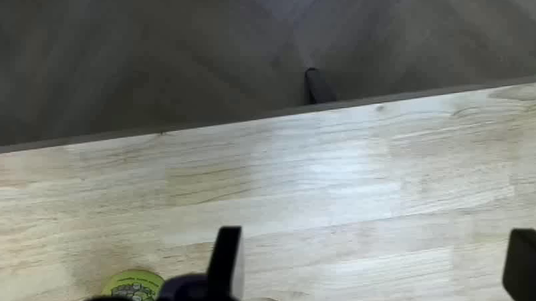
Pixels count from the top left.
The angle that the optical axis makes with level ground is 70 degrees.
